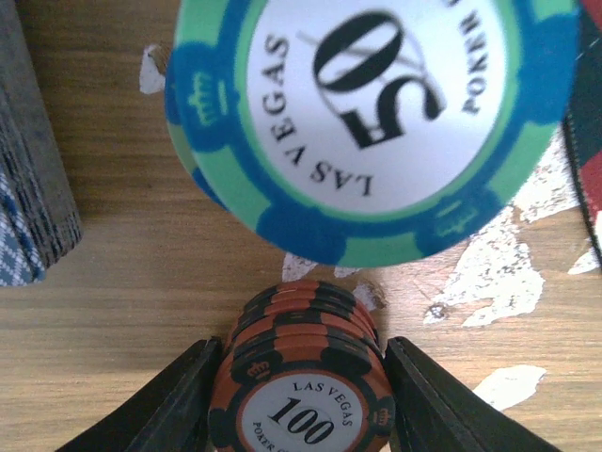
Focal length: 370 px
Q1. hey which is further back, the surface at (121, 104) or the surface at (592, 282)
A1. surface at (592, 282)

